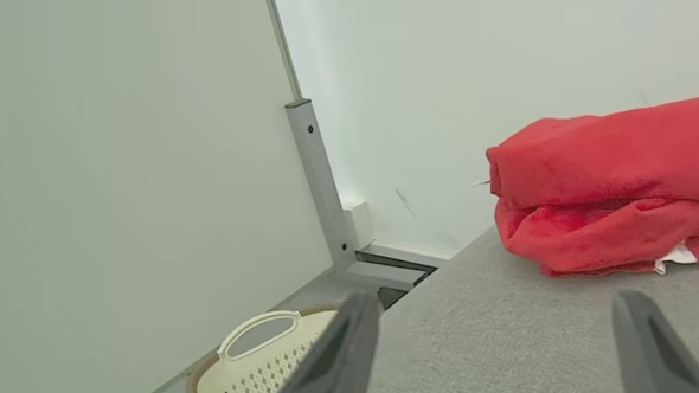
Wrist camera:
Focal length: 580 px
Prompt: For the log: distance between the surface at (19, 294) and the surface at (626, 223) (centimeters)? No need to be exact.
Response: approximately 72 cm

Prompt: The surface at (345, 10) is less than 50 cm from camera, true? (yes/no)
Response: no

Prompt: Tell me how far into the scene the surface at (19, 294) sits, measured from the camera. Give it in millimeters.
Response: approximately 767 mm

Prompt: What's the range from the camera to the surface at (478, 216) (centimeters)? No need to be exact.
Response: approximately 95 cm

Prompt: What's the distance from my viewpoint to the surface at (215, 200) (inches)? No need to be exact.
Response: approximately 37 in

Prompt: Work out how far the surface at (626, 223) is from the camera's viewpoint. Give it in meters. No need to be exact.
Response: approximately 0.31 m

